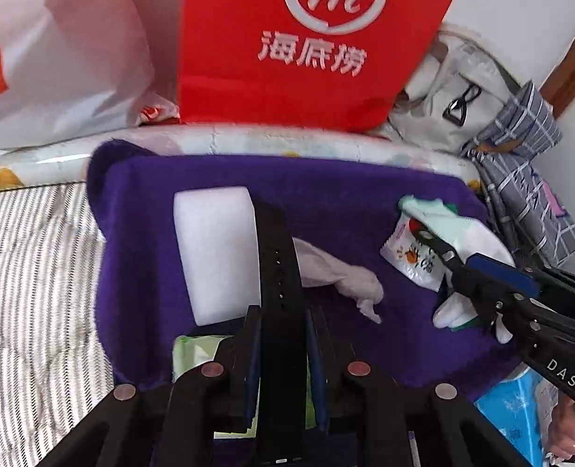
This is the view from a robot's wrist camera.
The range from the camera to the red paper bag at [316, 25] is 19 centimeters.
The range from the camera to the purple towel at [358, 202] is 24 centimeters.
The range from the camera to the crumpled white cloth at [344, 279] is 19 centimeters.
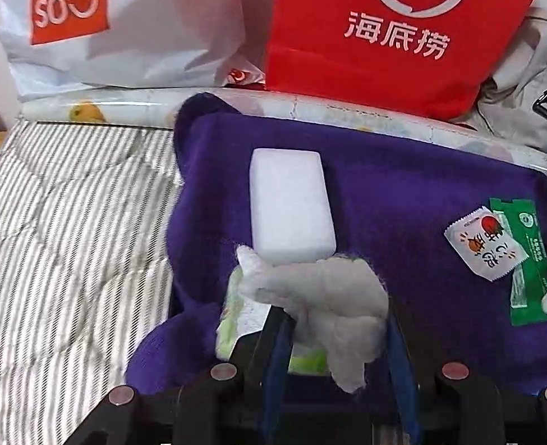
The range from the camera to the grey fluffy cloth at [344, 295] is 11 centimeters.
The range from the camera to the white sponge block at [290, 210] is 22 centimeters.
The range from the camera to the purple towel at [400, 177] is 27 centimeters.
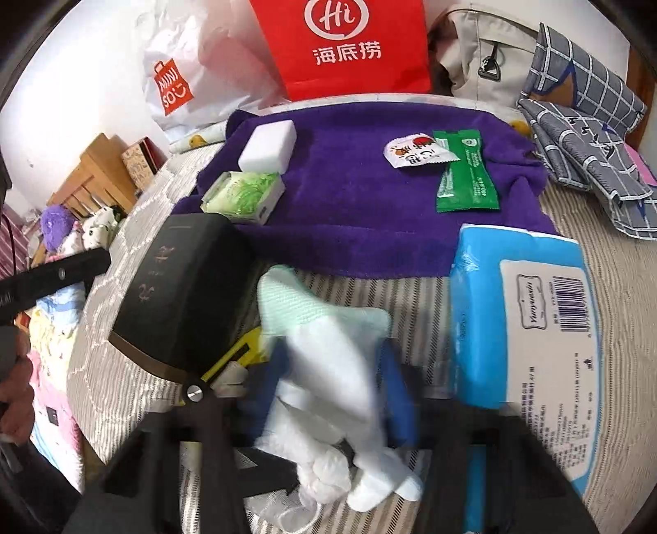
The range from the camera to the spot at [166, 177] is 36 centimeters.
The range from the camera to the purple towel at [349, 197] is 22 centimeters.
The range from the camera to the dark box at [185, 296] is 14 centimeters.
